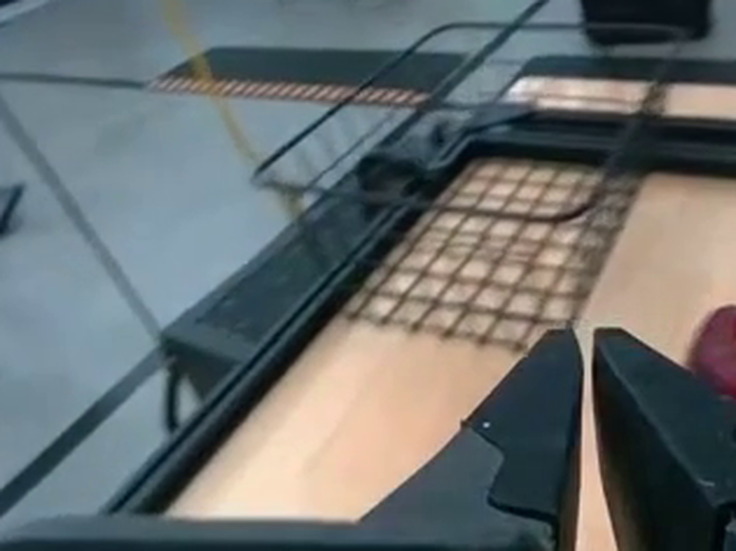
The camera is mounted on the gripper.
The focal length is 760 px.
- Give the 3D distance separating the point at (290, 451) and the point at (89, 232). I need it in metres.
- Around 2.40m, point to point.
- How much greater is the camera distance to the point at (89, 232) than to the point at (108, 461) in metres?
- It's 0.92m deeper.
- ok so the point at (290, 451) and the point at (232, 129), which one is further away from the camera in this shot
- Probably the point at (232, 129).
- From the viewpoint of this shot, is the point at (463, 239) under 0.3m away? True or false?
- false
